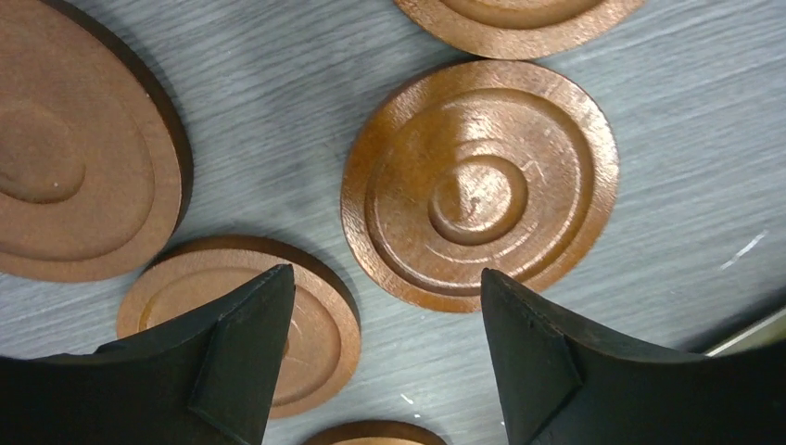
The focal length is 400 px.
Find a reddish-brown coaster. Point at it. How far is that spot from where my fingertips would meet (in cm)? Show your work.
Where the fingertips would meet: at (386, 273), depth ≈ 14.9 cm
Reddish-brown coaster: at (478, 187), depth ≈ 15.9 cm
Forward = object depth − fingertip depth = 15.9 − 14.9 = 1.0 cm
Right of the fingertips ≈ 3.7 cm
Down from the fingertips ≈ -3.3 cm
Distance = √(forward² + right² + down²) = √(1.0² + 3.7² + (-3.3)²) = 5.1 cm
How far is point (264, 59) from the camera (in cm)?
13.6
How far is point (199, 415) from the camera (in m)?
0.08
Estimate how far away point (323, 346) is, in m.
0.19
